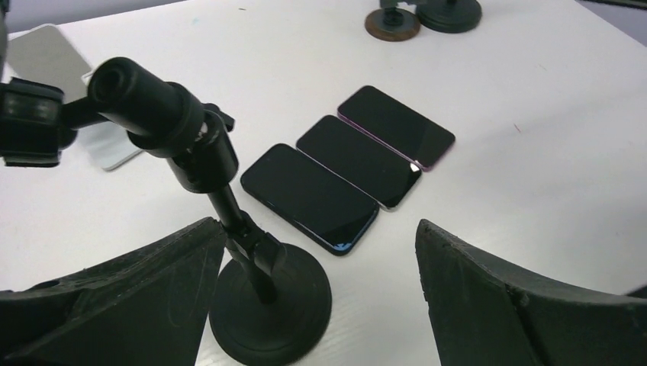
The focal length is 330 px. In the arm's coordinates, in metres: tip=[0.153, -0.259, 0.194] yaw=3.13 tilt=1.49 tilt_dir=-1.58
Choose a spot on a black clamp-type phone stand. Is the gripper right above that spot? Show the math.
Black clamp-type phone stand: at (272, 297)
Spot straight below the gripper: (324, 317)
Gap right in the image ≈ -0.045 m
Gap up in the image ≈ 0.012 m
Image right, in the arm's axes = (cos(yaw), sin(yaw)) = (cos(3.13), sin(3.13)) = (-1.000, 0.012)
Image up, in the arm's axes = (-sin(yaw), cos(yaw)) = (-0.012, -1.000)
Move = gap right * image right + gap up * image up = -0.045 * (-1.000, 0.012) + 0.012 * (-0.012, -1.000) = (0.045, -0.013) m
Target = tip + move = (0.153, -0.259) + (0.045, -0.013) = (0.198, -0.272) m
Distance to move = sqrt(0.045^2 + (-0.013)^2) = 0.047 m
Lined up (within 0.02 m)? 0.047 >= 0.02, so no
